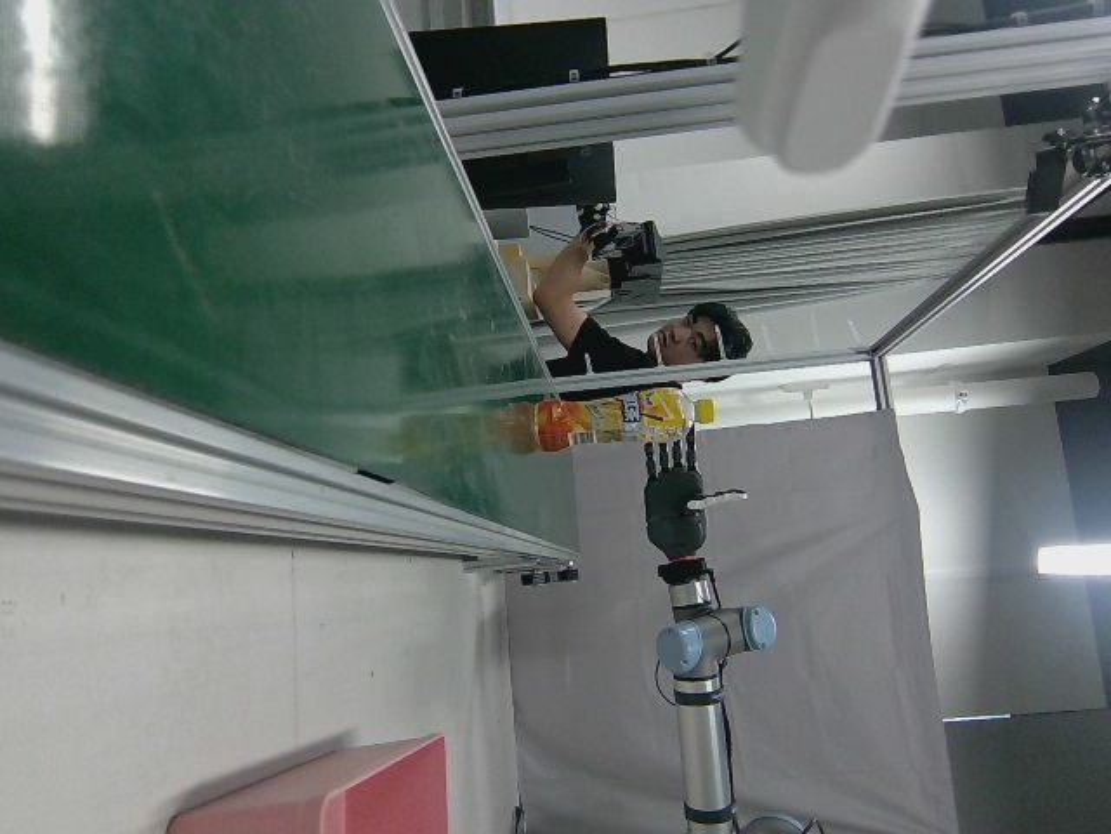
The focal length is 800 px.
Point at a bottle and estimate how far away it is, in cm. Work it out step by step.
Location: (608, 421)
Edges: (621, 395), (625, 441)
Apparent size = sqrt((625 - 621)**2 + (441 - 395)**2) = 46 px
True size ~ 6.3 cm
Distance from the camera = focal length * true size / apparent size = 800 * 6.3 / 46 = 109.6 cm
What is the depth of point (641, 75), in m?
0.729
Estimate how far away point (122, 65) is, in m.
0.172
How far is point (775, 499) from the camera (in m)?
1.819
